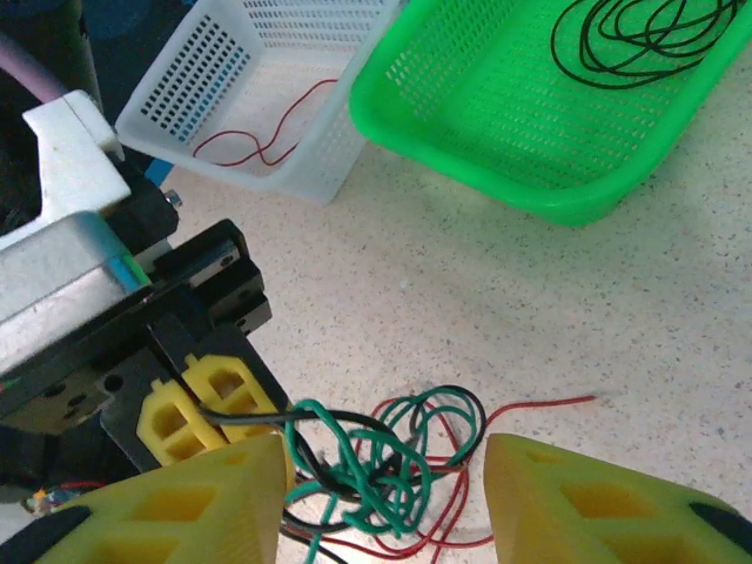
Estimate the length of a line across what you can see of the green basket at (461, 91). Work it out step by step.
True size ≈ 25.0 cm
Edge pixels: (351, 109), (692, 114)
Apparent size = √((692 - 351)² + (114 - 109)²) = 341 px
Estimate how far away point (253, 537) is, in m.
0.074
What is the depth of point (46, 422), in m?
0.162
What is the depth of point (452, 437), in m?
0.349
